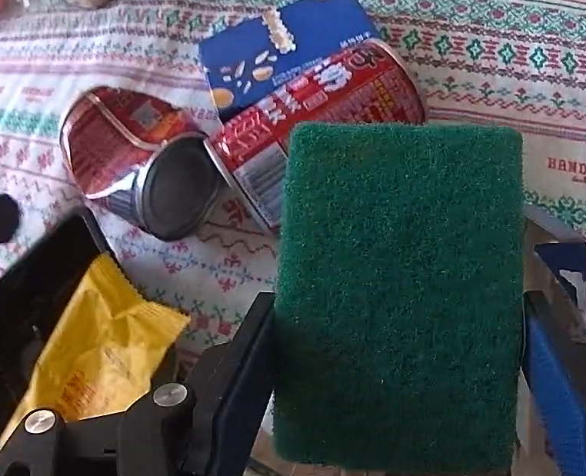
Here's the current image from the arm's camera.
spatial distance the surface at <271, 13> to the surface at <422, 434>	8.7 inches.
camera range gap the surface at <9, 283> over the surface at <422, 434>	4.1 inches.
distance from camera to the surface at <201, 271>	8.6 inches.
